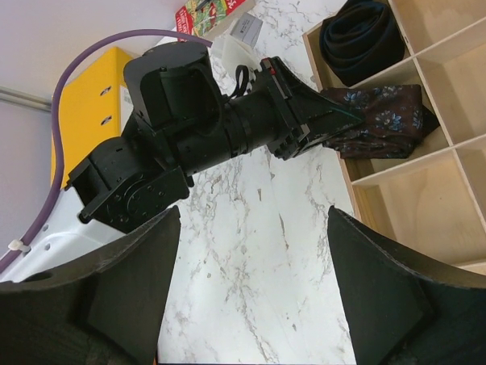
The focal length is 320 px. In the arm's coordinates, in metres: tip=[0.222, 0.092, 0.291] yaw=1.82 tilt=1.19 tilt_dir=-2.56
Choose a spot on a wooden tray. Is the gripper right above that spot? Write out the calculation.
Wooden tray: at (443, 201)
Where the gripper would land: (408, 227)
Gap right in the picture ≈ 0.039 m
Gap up in the picture ≈ 0.026 m
Picture right, in the arm's axes = (cos(yaw), sin(yaw)) = (cos(1.82), sin(1.82)) = (-0.247, 0.969)
Picture up, in the arm's axes = (-sin(yaw), cos(yaw)) = (-0.969, -0.247)
Move = gap right × picture right + gap up × picture up = 0.039 × (-0.247, 0.969) + 0.026 × (-0.969, -0.247) = (-0.035, 0.031) m
New position = tip + move = (0.222, 0.092) + (-0.035, 0.031) = (0.187, 0.123) m
Length of the move = √((-0.035)² + 0.031²) = 0.047 m
Lined up (within 0.02 m)? 0.047 ≥ 0.02, so no
